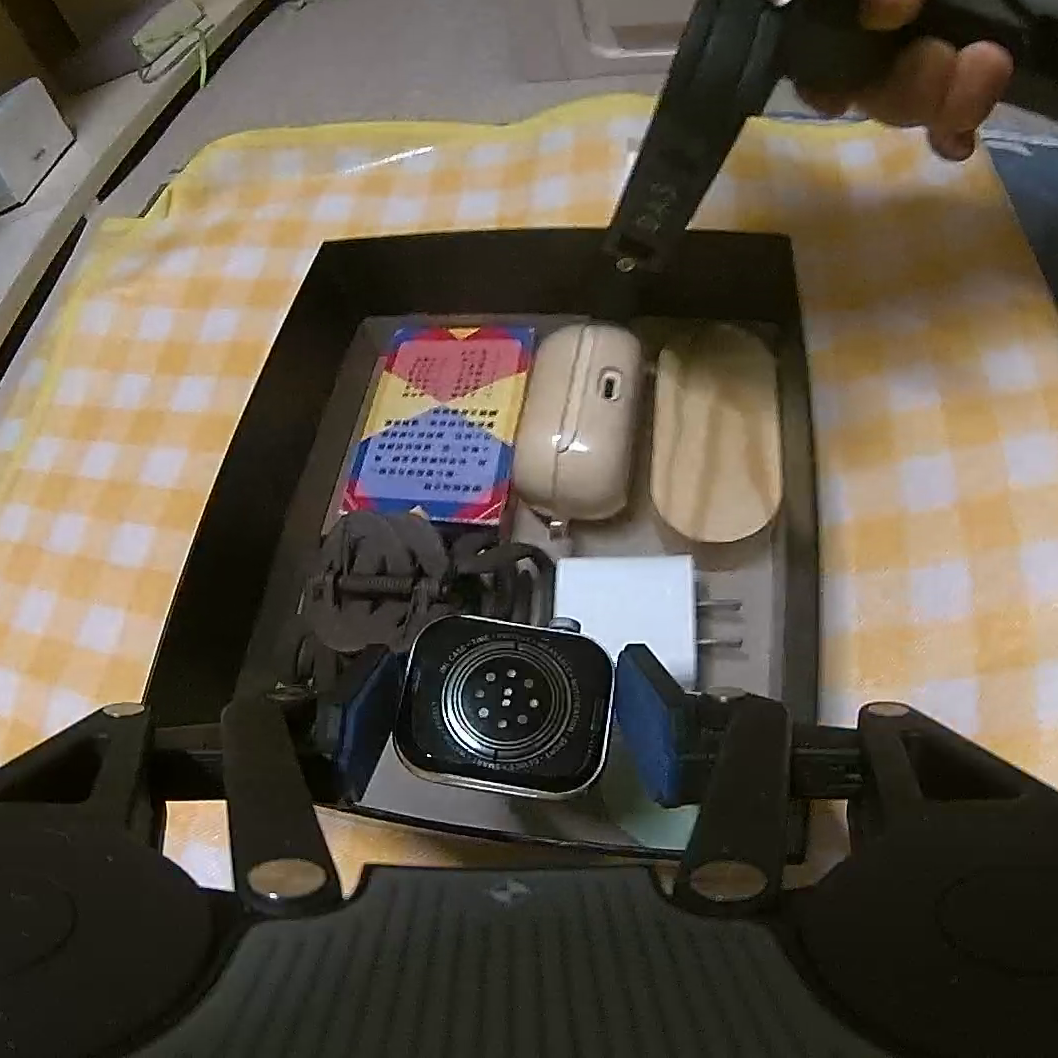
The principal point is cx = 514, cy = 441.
What would the coordinates of the colourful card pack be in the camera's reference frame (x right, y down, z forward), in cm?
Answer: (-2.5, -2.4, 27.2)
Give the 3D coordinates of the white charger plug relative to the camera origin, in cm, with the axis convention x right, y down, z forward.
Answer: (3.7, 3.4, 21.6)
